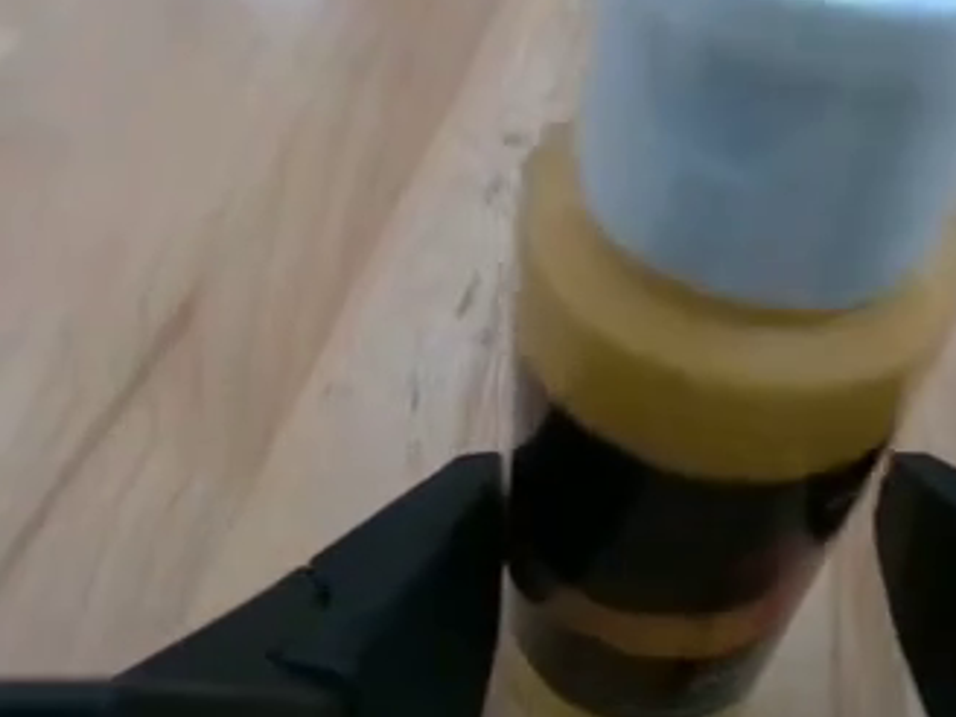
> Determine the vertical component, in the gripper camera image, of the yellow paint bottle @ column 735, row 295's offset from the gripper's pointing line. I need it in m. Digits only. Positive means down.
-0.037
> What is the depth value of the yellow paint bottle @ column 735, row 295 (m)? Digits only.
0.058
